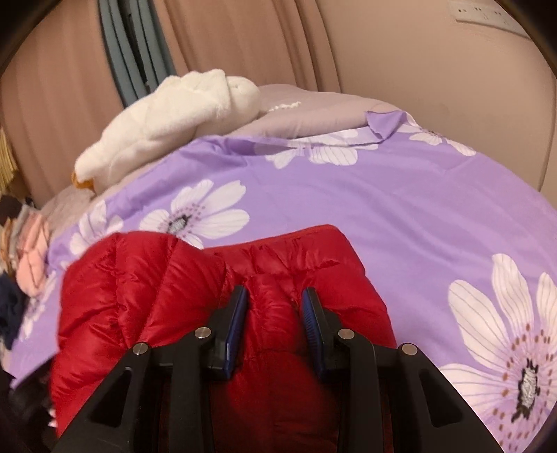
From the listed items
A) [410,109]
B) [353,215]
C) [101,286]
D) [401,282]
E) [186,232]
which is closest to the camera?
[101,286]

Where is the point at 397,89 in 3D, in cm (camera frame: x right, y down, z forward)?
(58.0, -71.1, 72.3)

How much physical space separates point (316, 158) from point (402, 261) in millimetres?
232

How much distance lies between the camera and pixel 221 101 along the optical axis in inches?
15.39

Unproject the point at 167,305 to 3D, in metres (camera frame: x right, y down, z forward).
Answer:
(-0.059, 0.036, 0.104)

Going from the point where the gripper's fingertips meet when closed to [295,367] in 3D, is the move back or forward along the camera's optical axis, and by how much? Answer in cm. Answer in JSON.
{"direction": "back", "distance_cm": 4.8}

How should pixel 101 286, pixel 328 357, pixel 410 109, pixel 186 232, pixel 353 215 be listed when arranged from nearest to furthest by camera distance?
pixel 328 357 < pixel 101 286 < pixel 353 215 < pixel 186 232 < pixel 410 109

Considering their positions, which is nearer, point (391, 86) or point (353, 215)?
point (353, 215)

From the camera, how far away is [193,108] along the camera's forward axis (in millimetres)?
384

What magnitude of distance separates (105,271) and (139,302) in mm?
45

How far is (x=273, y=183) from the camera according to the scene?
320 mm

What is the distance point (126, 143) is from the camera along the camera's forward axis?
1.290ft

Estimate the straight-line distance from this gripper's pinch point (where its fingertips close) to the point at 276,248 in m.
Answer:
0.033

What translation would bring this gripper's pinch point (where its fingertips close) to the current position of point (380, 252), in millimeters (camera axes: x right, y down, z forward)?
(95, -25, 52)

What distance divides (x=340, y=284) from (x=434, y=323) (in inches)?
3.46

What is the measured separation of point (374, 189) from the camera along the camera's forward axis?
0.796ft

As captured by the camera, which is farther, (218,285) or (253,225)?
(253,225)

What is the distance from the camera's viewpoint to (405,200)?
8.55 inches

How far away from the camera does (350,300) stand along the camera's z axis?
10.6 cm

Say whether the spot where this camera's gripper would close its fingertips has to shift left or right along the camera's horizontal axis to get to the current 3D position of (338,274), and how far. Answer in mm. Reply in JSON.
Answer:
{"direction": "right", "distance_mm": 35}

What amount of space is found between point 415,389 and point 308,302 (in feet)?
0.205

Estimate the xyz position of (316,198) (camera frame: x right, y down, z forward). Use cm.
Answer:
(5.2, -5.0, 26.4)

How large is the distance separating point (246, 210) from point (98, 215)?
0.397 meters

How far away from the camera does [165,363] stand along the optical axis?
0.062 meters

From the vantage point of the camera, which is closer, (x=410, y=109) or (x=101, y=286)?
(x=101, y=286)

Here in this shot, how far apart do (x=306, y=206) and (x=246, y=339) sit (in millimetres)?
194

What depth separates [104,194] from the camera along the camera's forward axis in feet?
1.411
